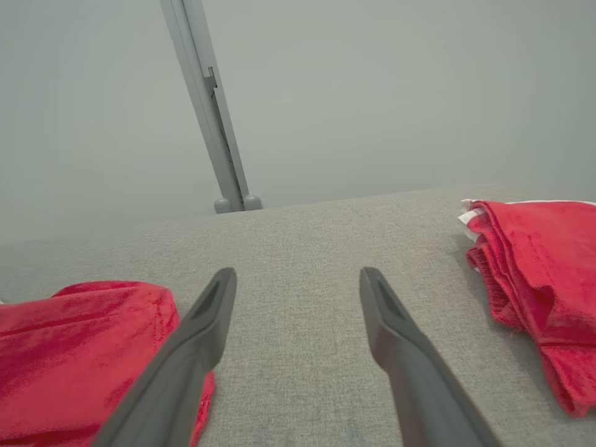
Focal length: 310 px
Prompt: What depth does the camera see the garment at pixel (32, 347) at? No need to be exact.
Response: It's roughly 0.16 m from the lens.

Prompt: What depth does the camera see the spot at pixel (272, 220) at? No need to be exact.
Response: It's roughly 0.36 m from the lens.

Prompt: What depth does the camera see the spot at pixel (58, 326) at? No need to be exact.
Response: It's roughly 0.17 m from the lens.

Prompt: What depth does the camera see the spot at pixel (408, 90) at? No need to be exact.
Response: It's roughly 0.60 m from the lens.

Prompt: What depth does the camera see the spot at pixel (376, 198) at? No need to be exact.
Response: It's roughly 0.39 m from the lens.

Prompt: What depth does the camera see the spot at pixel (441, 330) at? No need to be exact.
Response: It's roughly 0.19 m from the lens.

